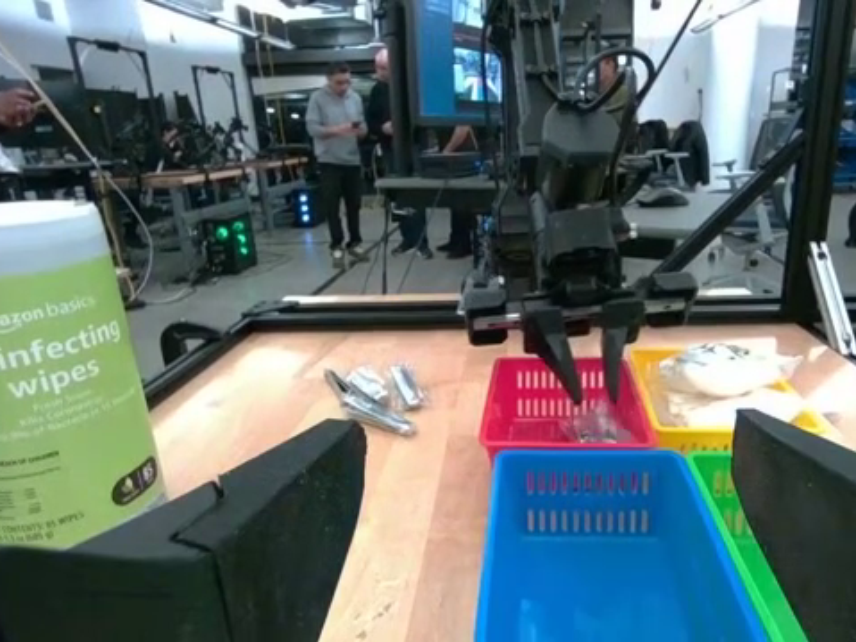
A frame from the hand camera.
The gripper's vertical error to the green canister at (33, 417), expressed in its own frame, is 3.4 inches down.
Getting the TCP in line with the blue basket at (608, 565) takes 2.3 inches to the right and 7.9 inches down.
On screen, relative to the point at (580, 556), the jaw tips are higher.
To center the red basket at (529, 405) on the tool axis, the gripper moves 0.9 inches to the right and 7.8 inches down.
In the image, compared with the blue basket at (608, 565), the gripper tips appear higher.
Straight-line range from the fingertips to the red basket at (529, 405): 17.3 inches.
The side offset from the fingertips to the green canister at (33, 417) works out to 9.5 inches to the left.
